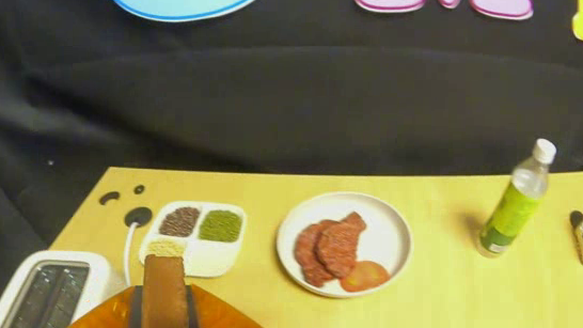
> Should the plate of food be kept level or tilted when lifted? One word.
Level
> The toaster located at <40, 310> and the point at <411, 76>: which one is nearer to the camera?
The toaster located at <40, 310>
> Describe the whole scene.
A light wooden table stands in front of a dark cloth backdrop with colorful shapes along its top edge. On the table are a round white plate of reddish-brown food, a sectioned white dish with small grains or beans, a clear bottle with a green label, and a white toaster at the left edge. Part of an orange and brown gripper shows at the bottom.
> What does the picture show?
A light wooden table against a dark cloth holds a plate of what looks like meat, a divided white dish, a bottle with a green label and part of a white toaster.
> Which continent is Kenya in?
Africa
